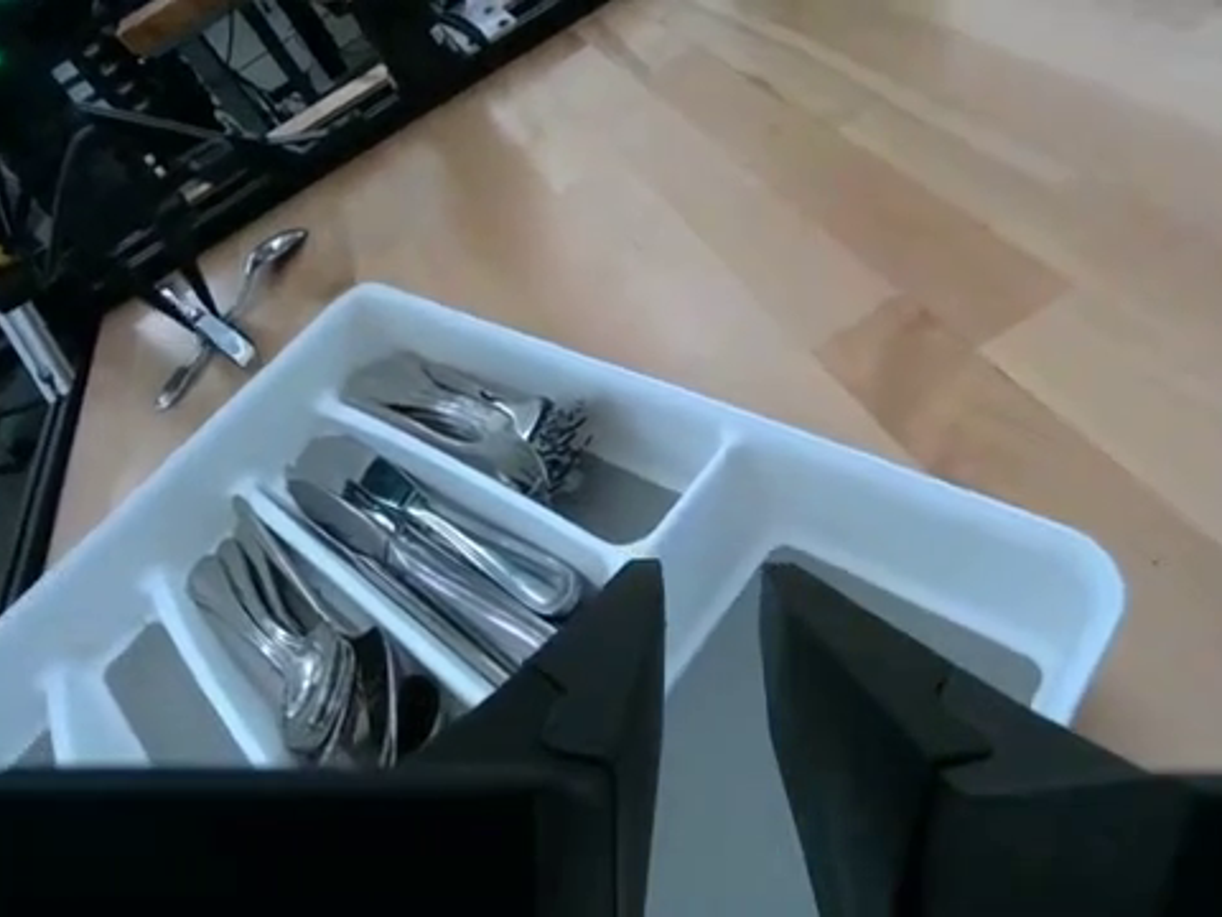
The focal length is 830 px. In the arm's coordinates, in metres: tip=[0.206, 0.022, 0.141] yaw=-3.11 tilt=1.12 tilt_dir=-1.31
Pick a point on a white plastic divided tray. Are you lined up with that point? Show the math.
White plastic divided tray: pixel (98, 683)
Spot straight below the gripper: (935, 884)
Offset right in the image ≈ -0.362 m
Offset up in the image ≈ 0.116 m
Image right, in the arm's axes = (cos(yaw), sin(yaw)) = (cos(-3.11), sin(-3.11)) = (-1.000, -0.032)
Image up, in the arm's axes = (-sin(yaw), cos(yaw)) = (0.032, -1.000)
Move = offset right × image right + offset up × image up = -0.362 × (-1.000, -0.032) + 0.116 × (0.032, -1.000) = (0.366, -0.104) m
New position = tip + move = (0.206, 0.022) + (0.366, -0.104) = (0.572, -0.082) m
Length of the move = √(0.366² + (-0.104)²) = 0.380 m
Lined up (within 0.02 m)? 0.380 ≥ 0.02, so no
